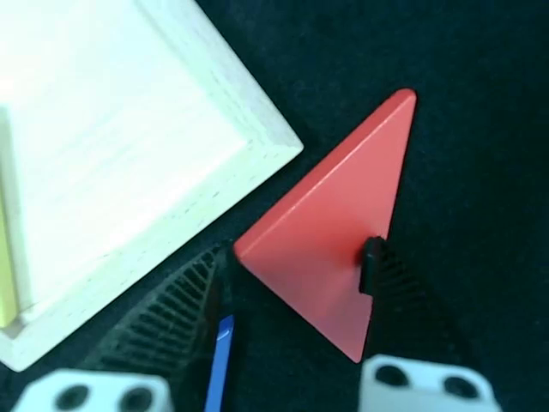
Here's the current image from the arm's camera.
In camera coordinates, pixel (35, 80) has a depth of 10.6 centimeters.
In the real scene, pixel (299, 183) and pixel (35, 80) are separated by 7.8 centimeters, point to point.
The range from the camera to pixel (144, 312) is 9.6 centimeters.
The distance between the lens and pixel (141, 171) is 11.4 centimeters.
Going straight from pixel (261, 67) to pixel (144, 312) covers 7.0 centimeters.
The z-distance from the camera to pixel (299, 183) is 11.6 centimeters.
